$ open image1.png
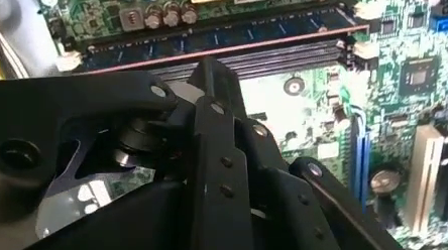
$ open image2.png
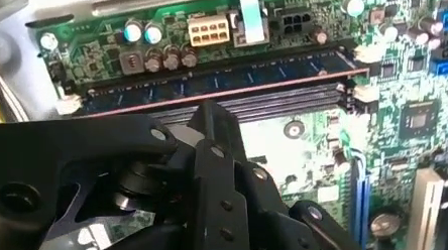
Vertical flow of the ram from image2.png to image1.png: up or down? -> Up.
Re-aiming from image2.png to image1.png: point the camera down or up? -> Down.
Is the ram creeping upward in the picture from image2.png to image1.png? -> Yes.
